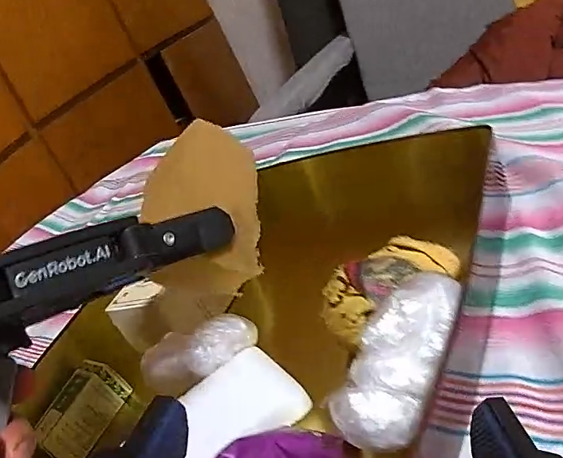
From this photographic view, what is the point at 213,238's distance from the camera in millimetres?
213

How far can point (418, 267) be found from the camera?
0.216 m

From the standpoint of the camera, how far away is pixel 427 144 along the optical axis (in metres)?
0.309

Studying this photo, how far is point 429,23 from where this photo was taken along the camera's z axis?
3.005 feet

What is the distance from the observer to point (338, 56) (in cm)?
97.4

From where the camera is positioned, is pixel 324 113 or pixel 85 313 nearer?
pixel 85 313

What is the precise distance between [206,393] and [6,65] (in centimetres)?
90.7

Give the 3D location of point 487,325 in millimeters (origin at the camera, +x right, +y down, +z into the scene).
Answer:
(96, 44, 211)

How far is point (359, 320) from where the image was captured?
0.683 feet

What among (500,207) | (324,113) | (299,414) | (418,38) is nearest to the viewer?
(299,414)

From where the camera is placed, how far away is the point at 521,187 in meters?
0.292

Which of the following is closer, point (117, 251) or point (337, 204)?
point (117, 251)

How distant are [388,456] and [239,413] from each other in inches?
2.78

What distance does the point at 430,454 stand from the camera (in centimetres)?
14.1

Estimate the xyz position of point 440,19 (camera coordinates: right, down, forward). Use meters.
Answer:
(0.312, -0.432, 0.900)

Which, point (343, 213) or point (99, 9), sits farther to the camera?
point (99, 9)

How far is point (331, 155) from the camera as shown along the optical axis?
353 millimetres

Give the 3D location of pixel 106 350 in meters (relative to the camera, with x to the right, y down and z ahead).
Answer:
(-0.132, 0.088, 0.344)

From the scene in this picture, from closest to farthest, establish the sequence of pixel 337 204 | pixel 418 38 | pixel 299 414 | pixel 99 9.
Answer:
1. pixel 299 414
2. pixel 337 204
3. pixel 418 38
4. pixel 99 9

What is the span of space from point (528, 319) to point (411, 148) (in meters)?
0.148

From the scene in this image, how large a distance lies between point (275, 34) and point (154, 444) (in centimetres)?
146.1

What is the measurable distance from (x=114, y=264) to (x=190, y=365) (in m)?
0.125

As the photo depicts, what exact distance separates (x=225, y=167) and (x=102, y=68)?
38.17 inches
